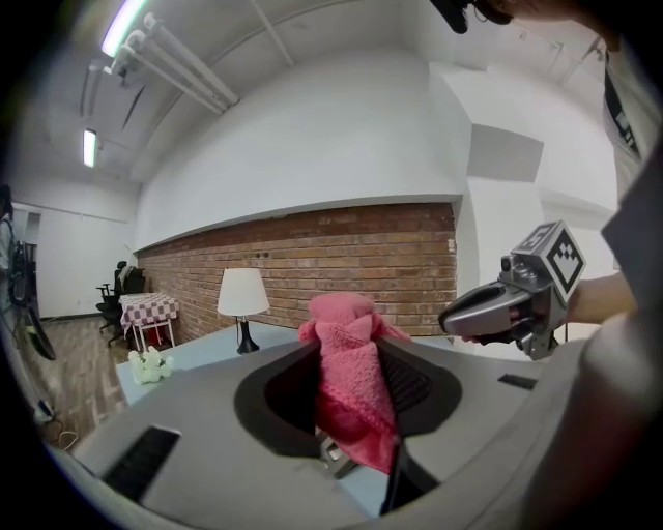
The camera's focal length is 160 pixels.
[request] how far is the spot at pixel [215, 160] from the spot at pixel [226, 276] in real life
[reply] ~1.130 m
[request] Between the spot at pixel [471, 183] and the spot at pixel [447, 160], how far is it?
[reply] ~0.168 m
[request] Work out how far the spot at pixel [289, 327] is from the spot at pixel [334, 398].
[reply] ~0.879 m
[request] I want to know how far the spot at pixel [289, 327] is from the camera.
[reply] ~0.857 m
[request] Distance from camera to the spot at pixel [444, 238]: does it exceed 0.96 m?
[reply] No
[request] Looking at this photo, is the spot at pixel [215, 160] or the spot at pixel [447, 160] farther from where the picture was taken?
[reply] The spot at pixel [215, 160]
